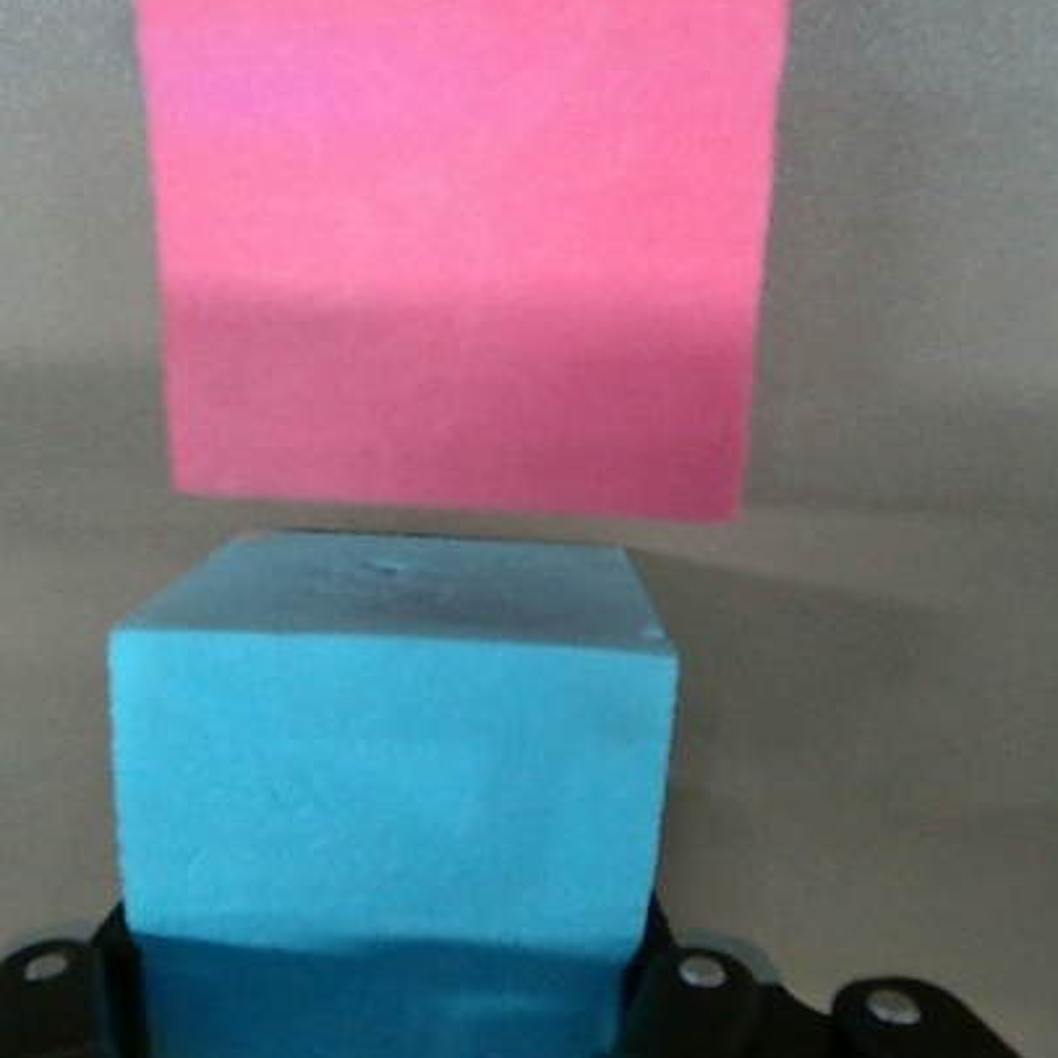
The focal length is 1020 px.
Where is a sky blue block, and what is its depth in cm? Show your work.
Pixel: (393, 743)
Edge pixels: (118, 812), (655, 839)
Span in the image = sqrt((655 - 118)**2 + (839 - 812)**2) = 538 px
Physical span ~ 5.8 cm
Depth = focal length * physical span / span in the image = 1020 * 5.8 / 538 = 11.0 cm
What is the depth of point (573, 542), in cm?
16.4
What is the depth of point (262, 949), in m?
0.112
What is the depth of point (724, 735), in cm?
17.0
